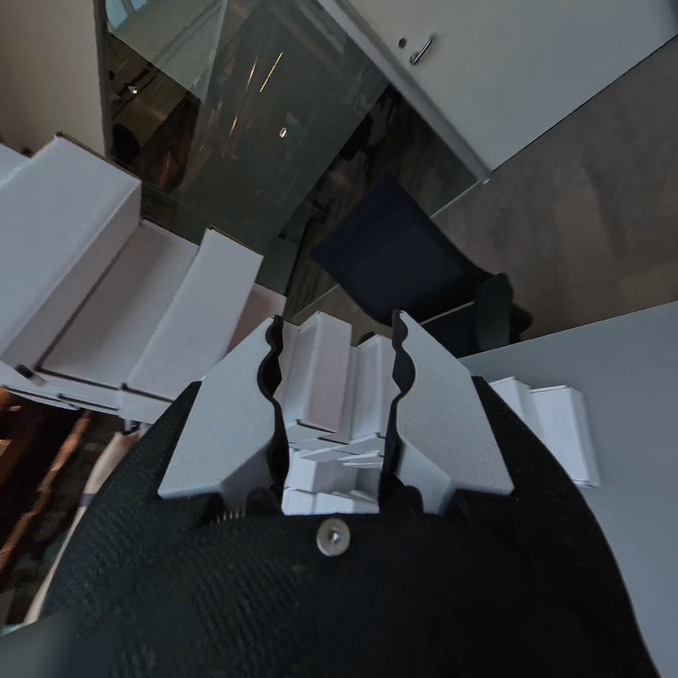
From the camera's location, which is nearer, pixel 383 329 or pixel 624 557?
pixel 624 557

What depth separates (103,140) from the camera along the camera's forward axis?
2.25 metres

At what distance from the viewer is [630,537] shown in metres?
0.40

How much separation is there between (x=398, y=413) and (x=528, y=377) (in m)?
0.64

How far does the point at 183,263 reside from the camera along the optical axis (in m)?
0.27

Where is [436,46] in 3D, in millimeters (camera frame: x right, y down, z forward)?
(524, -1563, 1521)

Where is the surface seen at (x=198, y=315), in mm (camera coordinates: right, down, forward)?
(-112, -18, 227)

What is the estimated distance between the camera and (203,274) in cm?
23.9

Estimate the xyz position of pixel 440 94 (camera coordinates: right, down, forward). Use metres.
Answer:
(0.609, -1.463, 1.701)

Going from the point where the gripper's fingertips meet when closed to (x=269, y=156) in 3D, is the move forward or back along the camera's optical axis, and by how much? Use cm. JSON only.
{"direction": "forward", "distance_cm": 207.4}

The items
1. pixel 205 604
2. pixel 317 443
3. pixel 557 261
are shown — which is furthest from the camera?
pixel 557 261

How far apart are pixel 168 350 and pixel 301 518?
0.644ft

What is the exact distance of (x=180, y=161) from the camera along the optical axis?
14.812 ft

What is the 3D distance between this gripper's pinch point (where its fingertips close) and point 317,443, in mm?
293

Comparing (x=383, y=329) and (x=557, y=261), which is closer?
(x=557, y=261)

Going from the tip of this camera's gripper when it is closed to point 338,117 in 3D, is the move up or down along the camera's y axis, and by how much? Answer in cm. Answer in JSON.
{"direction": "up", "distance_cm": 147.4}

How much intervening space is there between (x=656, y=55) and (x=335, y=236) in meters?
1.93

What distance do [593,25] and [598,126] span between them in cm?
43.5

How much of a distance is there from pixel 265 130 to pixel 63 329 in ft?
7.90

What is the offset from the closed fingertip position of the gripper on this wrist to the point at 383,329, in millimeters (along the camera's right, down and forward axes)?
(373, -68, 2211)

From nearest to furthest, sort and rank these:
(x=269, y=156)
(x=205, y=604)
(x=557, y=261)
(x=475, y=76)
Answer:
(x=205, y=604), (x=557, y=261), (x=475, y=76), (x=269, y=156)

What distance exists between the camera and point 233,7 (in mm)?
1528

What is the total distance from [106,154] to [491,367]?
3.29 metres

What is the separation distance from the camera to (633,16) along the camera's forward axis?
4.351ft

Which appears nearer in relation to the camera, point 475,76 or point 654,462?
point 654,462

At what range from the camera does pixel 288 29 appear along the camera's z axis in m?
1.56

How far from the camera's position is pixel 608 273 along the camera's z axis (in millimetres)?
1202
